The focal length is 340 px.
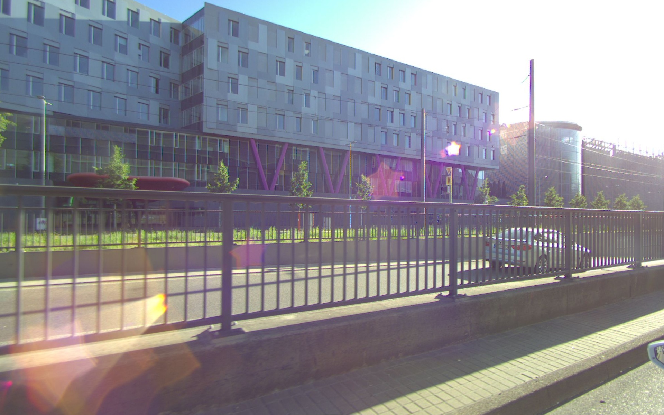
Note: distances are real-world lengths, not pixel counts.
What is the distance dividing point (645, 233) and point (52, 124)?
48227 mm

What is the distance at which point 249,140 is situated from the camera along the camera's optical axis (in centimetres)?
4744

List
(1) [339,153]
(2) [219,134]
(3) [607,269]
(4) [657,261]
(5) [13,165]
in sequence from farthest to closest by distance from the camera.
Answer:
(1) [339,153], (2) [219,134], (5) [13,165], (4) [657,261], (3) [607,269]

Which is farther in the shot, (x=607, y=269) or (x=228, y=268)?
(x=228, y=268)

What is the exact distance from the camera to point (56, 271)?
8.13 meters

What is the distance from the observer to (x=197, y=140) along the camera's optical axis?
45.3m

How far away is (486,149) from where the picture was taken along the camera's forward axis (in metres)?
72.9

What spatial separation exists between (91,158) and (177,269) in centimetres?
4342

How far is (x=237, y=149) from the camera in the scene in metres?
46.8

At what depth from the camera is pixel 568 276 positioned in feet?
16.2

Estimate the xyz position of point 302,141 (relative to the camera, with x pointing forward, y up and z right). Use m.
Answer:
(50.87, 9.84, -4.85)

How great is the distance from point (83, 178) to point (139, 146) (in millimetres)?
7950

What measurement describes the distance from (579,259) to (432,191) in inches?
2436

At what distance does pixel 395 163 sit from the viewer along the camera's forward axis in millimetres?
60406

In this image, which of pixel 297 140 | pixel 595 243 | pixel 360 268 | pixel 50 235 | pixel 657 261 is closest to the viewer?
pixel 595 243

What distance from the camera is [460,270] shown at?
12.6ft

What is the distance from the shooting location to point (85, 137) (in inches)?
1507

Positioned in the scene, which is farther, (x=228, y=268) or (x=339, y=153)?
(x=339, y=153)

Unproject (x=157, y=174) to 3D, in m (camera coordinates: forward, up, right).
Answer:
(36.40, 3.66, -18.97)

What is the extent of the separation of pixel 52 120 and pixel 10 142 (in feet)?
13.9

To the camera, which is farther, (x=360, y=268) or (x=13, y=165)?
(x=13, y=165)

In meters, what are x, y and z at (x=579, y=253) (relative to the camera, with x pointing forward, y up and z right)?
(5.25, -0.64, 3.78)

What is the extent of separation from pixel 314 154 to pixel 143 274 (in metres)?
45.8
